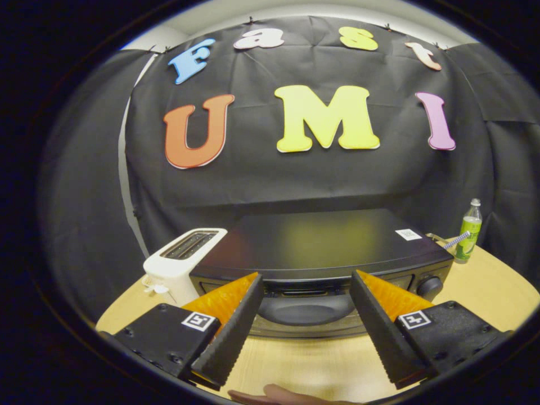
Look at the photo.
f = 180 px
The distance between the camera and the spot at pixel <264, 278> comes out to 16.6cm.
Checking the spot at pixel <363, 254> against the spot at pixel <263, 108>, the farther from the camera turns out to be the spot at pixel <263, 108>.
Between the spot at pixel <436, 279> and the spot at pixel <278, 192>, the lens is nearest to the spot at pixel <436, 279>.
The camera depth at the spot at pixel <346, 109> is 52.5cm.
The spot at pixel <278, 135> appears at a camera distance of 55.8cm.
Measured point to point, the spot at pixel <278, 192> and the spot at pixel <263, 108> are 34.0cm apart.
